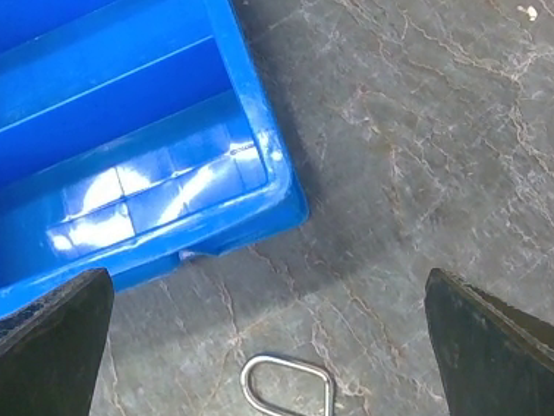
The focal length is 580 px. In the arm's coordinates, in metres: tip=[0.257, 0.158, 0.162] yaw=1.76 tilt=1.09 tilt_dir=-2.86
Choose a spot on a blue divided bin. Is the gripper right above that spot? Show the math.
Blue divided bin: pixel (50, 120)
Going straight down, the gripper lands at: (320, 310)
Offset right in the image: about -0.128 m
Offset up in the image: about 0.093 m
Image right, in the arm's axes = (cos(yaw), sin(yaw)) = (cos(1.76), sin(1.76)) = (-0.188, 0.982)
Image up, in the arm's axes = (-sin(yaw), cos(yaw)) = (-0.982, -0.188)
Move = offset right * image right + offset up * image up = -0.128 * (-0.188, 0.982) + 0.093 * (-0.982, -0.188) = (-0.067, -0.143) m
Target = tip + move = (0.257, 0.158) + (-0.067, -0.143) = (0.190, 0.015) m
Length of the move = sqrt((-0.067)^2 + (-0.143)^2) = 0.158 m
Lined up (within 0.02 m)? 0.158 >= 0.02, so no
